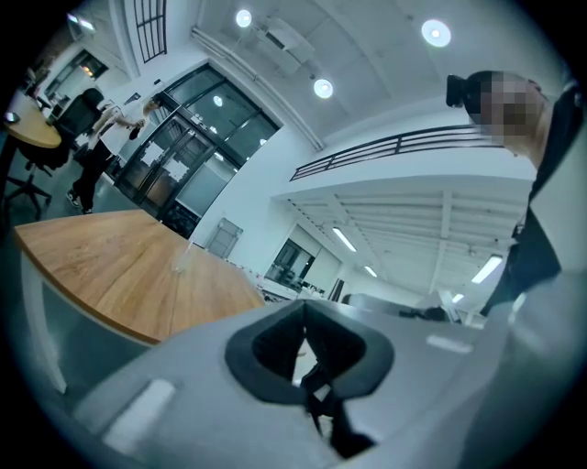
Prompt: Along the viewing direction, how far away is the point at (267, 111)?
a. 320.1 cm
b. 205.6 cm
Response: a

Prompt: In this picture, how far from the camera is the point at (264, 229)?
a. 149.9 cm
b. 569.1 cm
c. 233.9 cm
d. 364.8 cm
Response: d

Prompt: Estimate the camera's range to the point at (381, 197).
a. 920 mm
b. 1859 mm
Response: b

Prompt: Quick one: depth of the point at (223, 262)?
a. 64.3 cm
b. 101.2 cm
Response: b

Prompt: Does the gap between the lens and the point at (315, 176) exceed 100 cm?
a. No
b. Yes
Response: b

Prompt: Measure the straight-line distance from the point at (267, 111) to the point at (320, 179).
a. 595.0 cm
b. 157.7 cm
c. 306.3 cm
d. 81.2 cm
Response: c

